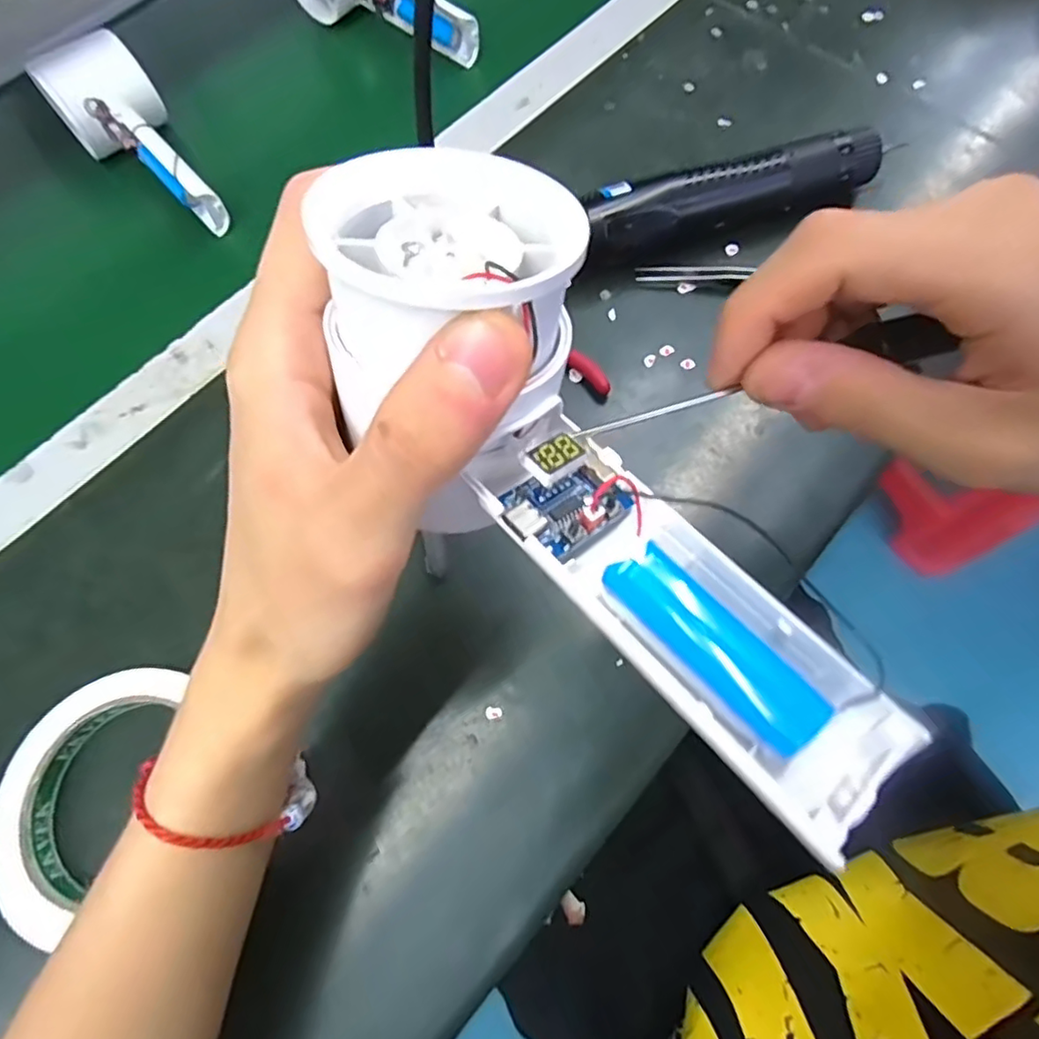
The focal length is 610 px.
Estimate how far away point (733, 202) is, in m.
0.343
